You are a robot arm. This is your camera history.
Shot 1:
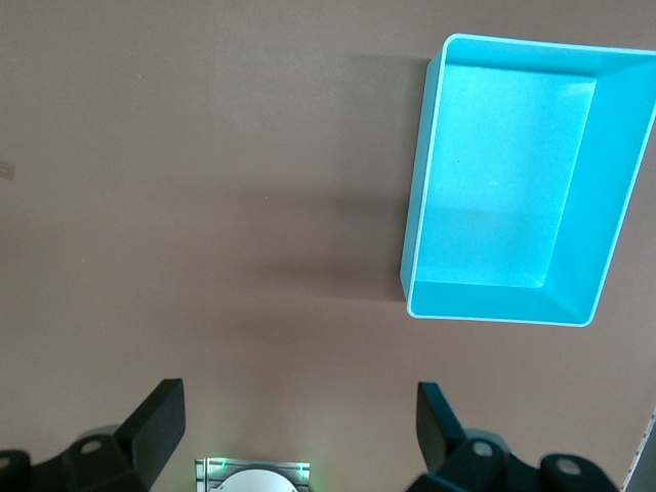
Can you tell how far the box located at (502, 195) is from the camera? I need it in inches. About 21.7 inches.
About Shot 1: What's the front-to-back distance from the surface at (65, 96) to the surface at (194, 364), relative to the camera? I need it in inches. About 4.7 inches.
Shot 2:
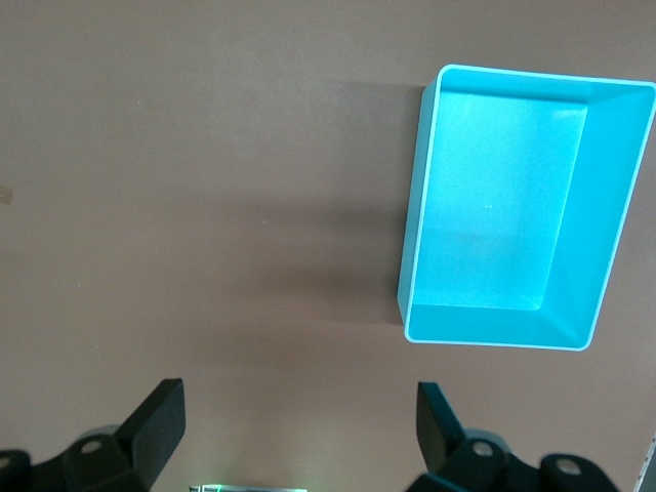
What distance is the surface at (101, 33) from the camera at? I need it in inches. About 18.9 inches.
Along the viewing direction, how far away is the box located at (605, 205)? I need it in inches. About 19.0 inches.
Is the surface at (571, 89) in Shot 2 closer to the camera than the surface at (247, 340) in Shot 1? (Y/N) Y.
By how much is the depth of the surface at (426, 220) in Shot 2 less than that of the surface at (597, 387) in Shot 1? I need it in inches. 3.8 inches.
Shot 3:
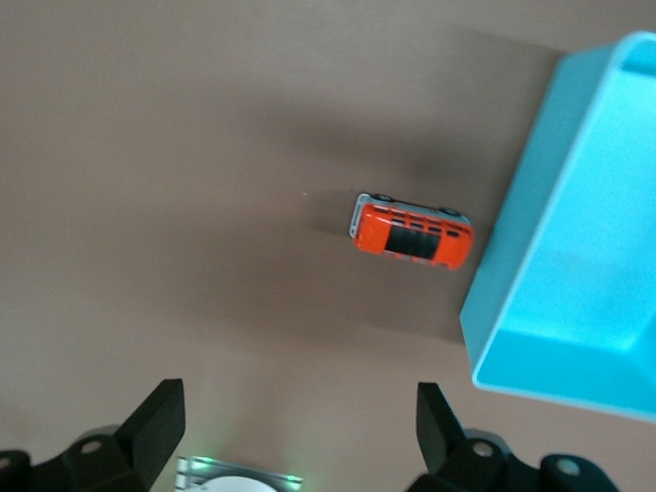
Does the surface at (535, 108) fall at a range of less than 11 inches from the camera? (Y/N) N.
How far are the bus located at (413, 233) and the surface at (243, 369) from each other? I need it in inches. About 12.0 inches.
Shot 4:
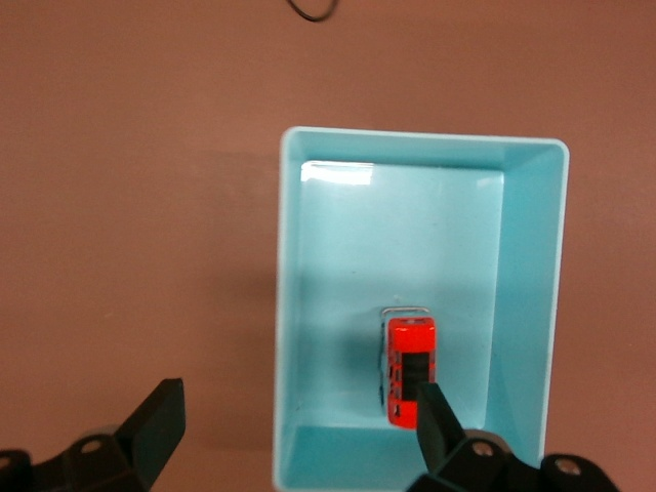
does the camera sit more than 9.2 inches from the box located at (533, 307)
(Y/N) Y.
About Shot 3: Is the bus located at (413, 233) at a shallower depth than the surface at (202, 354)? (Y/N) Y.
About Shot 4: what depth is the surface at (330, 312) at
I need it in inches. About 17.1 inches.
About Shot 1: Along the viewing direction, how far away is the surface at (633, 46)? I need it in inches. About 19.6 inches.
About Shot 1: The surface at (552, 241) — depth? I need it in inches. About 22.5 inches.
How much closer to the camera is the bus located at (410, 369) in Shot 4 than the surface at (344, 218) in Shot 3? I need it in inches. 2.4 inches.
